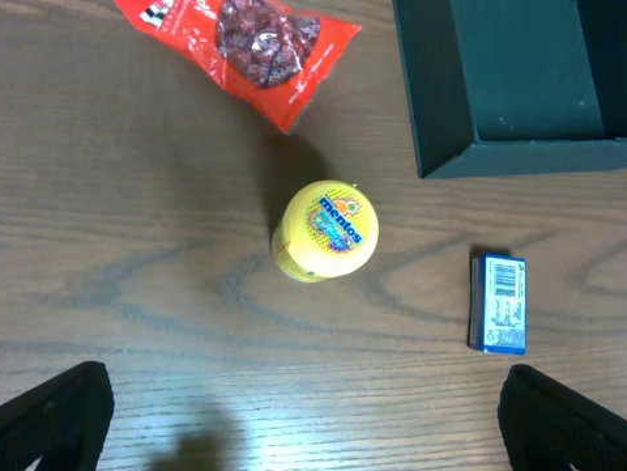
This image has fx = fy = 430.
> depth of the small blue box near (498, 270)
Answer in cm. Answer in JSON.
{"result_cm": 33.3}
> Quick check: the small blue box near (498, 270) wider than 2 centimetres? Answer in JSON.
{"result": true}
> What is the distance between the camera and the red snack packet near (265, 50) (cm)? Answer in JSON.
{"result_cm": 32.0}
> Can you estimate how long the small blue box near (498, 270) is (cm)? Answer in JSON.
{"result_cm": 7.5}
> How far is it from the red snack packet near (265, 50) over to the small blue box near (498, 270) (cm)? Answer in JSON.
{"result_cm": 24.7}
